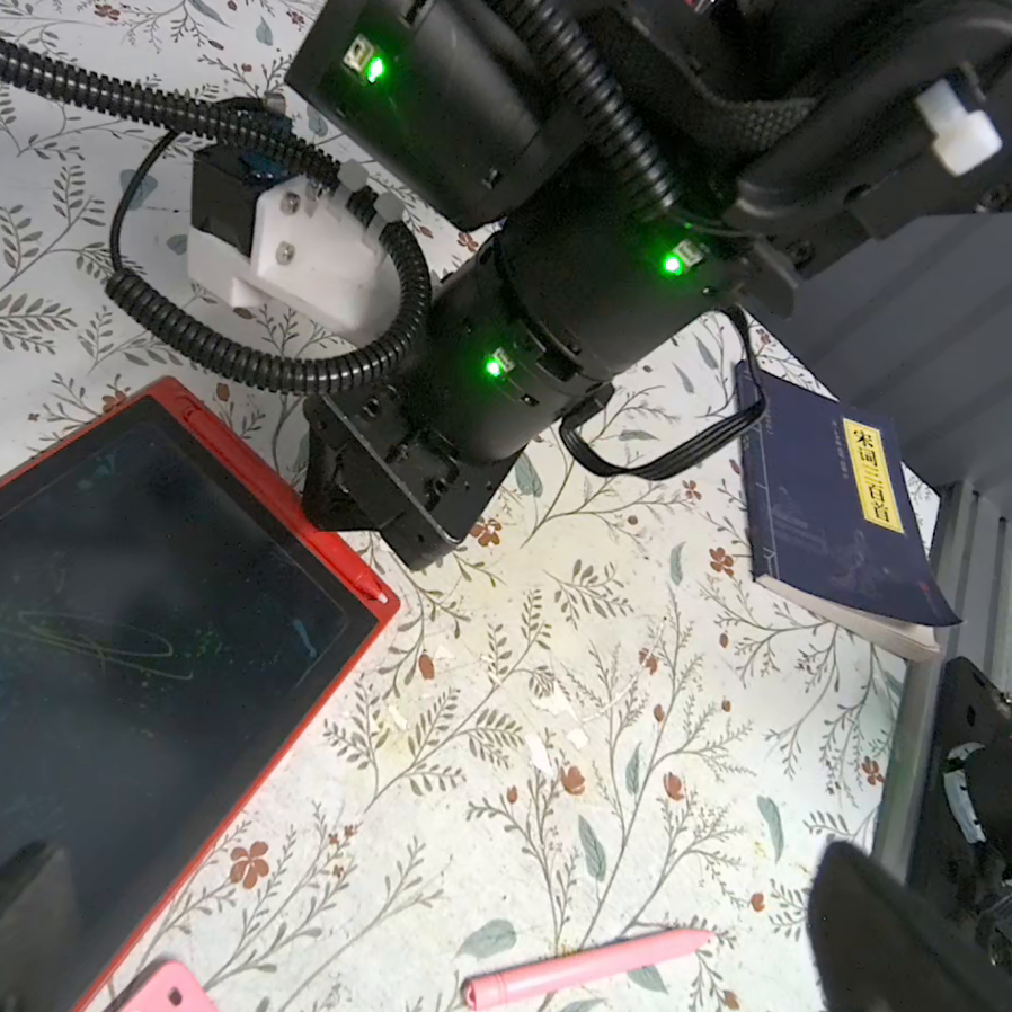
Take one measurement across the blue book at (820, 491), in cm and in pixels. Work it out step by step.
True span: about 18.9 cm
Edges: (783, 380), (871, 642)
Apparent span = sqrt((871 - 783)^2 + (642 - 380)^2) = 276 px
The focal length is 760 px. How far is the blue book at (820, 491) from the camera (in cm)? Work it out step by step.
Distance from the camera = focal length * true span / apparent span = 760 * 18.9 / 276 = 52.0 cm
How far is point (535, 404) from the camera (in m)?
0.224
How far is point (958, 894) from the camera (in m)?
0.393
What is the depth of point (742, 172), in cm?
15.1
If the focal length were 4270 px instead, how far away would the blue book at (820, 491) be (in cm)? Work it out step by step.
Distance from the camera = focal length * true span / apparent span = 4270 * 18.9 / 276 = 292.4 cm
